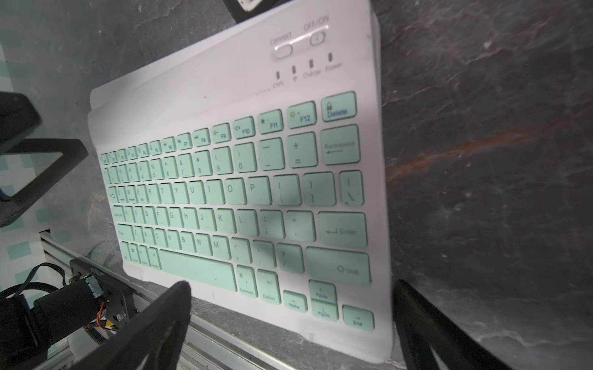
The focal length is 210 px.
How far do you reckon the spot at (461, 26) is from the spot at (503, 130)? Measure in centimetres. Answer in a sentence. In the real scene, the spot at (461, 26) and the spot at (503, 130) are separated by 4.5 centimetres, point to point.
If I'm looking through this camera, how far away is the spot at (240, 154)? Measure in centimetres. Answer in a sentence. The spot at (240, 154) lies at roughly 10.9 centimetres from the camera.
If you stretched a string from the spot at (437, 110) straight to the spot at (201, 341), how long would it be? Measure in centimetres. Answer in a sentence. A straight line from the spot at (437, 110) to the spot at (201, 341) would be 28.4 centimetres long.
What's the z-distance of the spot at (503, 130) from the camera? Measure in centimetres. Answer in a sentence. As far as I can tell, the spot at (503, 130) is 8.7 centimetres from the camera.
What depth does the camera see the spot at (201, 341) at? Measure in centimetres. Answer in a sentence. From the viewpoint of this photo, the spot at (201, 341) is 22.4 centimetres away.
